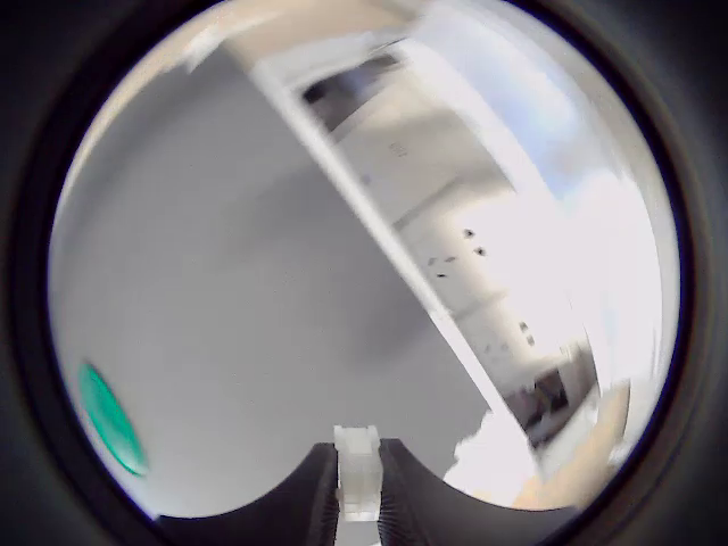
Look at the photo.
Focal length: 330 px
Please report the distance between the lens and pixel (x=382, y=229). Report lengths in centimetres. From the viewpoint of this photo, pixel (x=382, y=229) is 13.2 centimetres away.
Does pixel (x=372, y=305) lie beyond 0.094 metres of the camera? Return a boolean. true
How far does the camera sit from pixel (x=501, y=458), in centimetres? Relative to the camera, pixel (x=501, y=458) sits at a depth of 13.4 centimetres.
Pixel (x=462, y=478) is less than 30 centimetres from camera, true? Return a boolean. true
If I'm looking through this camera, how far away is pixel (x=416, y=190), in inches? Relative to the camera, pixel (x=416, y=190) sits at a depth of 9.5 inches.
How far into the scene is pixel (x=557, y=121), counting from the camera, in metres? Looking through the camera, pixel (x=557, y=121) is about 0.108 metres away.
